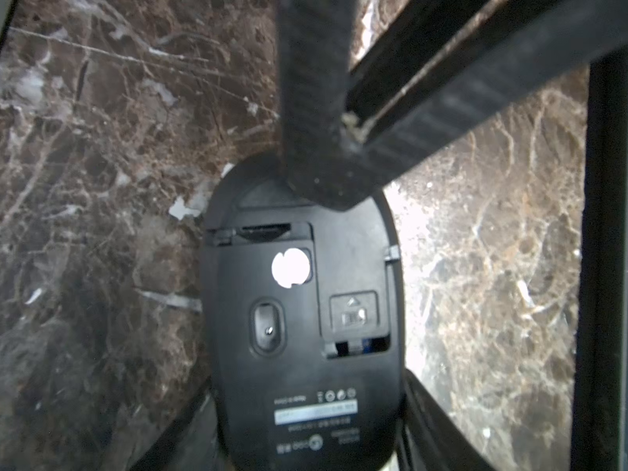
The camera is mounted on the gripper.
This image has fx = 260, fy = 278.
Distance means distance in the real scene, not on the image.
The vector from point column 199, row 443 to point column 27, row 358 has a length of 7 centimetres.
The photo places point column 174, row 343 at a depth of 10 centimetres.
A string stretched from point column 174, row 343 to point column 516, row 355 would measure 14 centimetres.
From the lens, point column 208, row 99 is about 11 centimetres away.
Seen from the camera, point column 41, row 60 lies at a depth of 10 centimetres.
